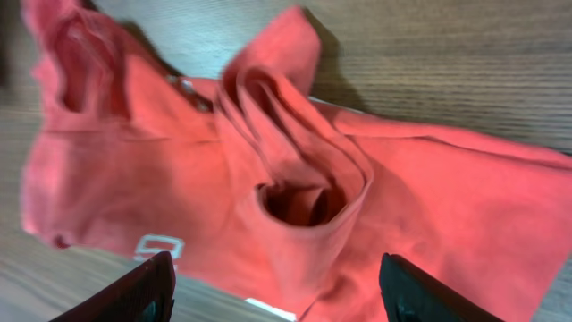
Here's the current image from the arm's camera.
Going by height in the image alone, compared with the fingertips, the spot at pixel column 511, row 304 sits lower.
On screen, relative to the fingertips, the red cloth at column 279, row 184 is higher.
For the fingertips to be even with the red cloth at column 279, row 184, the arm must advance 7.9cm.
